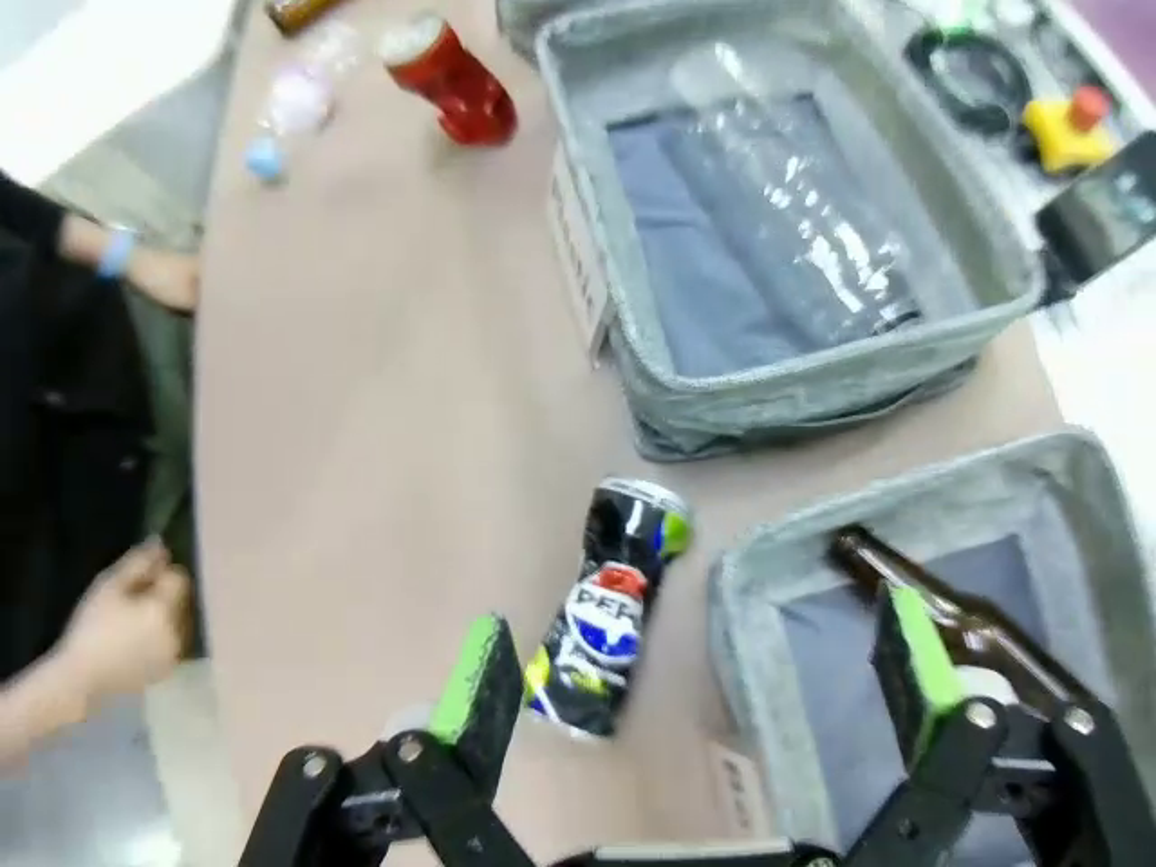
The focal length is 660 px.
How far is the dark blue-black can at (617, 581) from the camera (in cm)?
32.4
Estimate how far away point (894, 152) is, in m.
0.365
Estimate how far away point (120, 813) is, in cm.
113.4
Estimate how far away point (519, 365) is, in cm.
40.7
